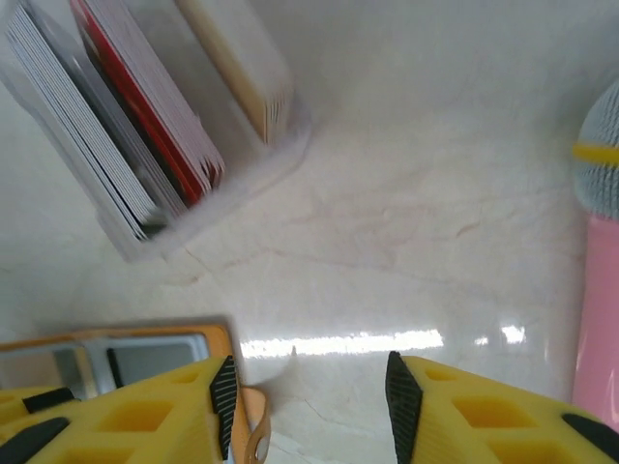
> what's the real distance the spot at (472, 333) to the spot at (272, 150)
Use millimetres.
Close to 130 mm.
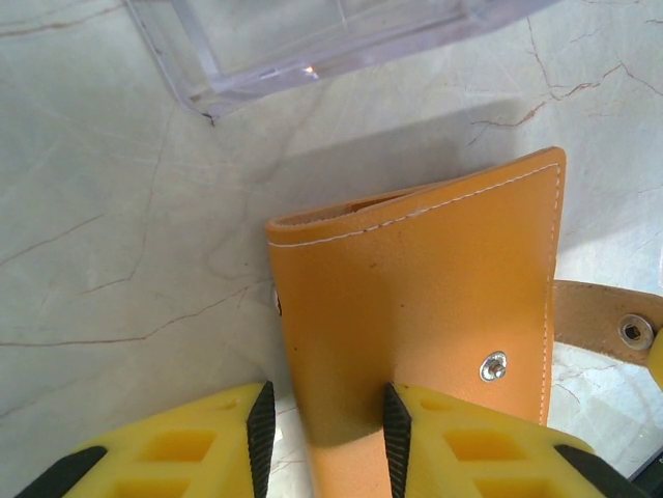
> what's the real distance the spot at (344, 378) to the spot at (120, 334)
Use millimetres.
Close to 44 mm.
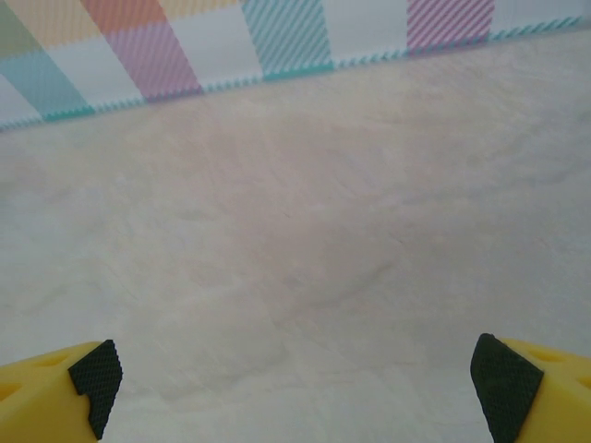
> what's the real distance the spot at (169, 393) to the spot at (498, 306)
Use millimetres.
Close to 224 mm.
